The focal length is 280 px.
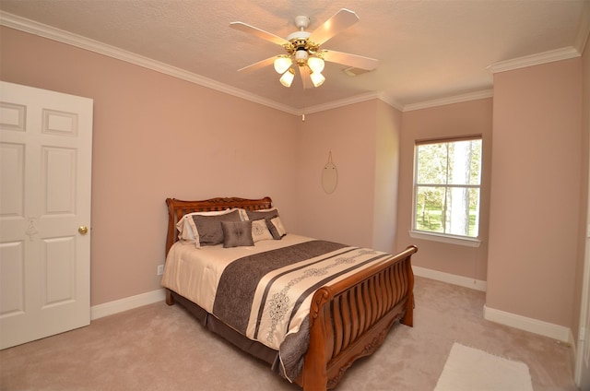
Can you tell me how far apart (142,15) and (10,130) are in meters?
1.40

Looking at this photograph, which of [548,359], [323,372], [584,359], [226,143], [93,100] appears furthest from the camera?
[226,143]

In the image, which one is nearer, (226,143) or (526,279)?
(526,279)

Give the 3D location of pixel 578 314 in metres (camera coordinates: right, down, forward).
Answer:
(2.36, 1.00, 2.33)

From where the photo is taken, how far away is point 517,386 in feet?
6.49

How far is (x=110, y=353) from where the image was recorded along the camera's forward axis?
2.24 meters

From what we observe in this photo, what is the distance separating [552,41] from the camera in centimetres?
249

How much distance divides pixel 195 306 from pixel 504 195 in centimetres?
333

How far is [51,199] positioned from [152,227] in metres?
0.95

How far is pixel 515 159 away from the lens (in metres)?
2.85

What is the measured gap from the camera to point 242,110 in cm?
405

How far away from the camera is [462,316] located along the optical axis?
304 centimetres

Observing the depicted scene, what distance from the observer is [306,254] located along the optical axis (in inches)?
111

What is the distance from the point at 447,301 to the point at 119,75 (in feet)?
14.9

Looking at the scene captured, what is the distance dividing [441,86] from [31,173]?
177 inches

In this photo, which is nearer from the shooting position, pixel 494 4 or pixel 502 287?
pixel 494 4

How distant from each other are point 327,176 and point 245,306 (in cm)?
281

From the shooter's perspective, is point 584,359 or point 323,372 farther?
point 584,359

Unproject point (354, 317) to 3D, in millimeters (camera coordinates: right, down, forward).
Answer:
(419, 860, 1968)

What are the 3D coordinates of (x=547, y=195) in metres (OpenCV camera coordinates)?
(2.43, 0.00, 2.70)

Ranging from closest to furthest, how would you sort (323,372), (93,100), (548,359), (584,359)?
(323,372), (584,359), (548,359), (93,100)

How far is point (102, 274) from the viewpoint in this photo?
2840mm

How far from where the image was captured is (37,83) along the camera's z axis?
247 centimetres
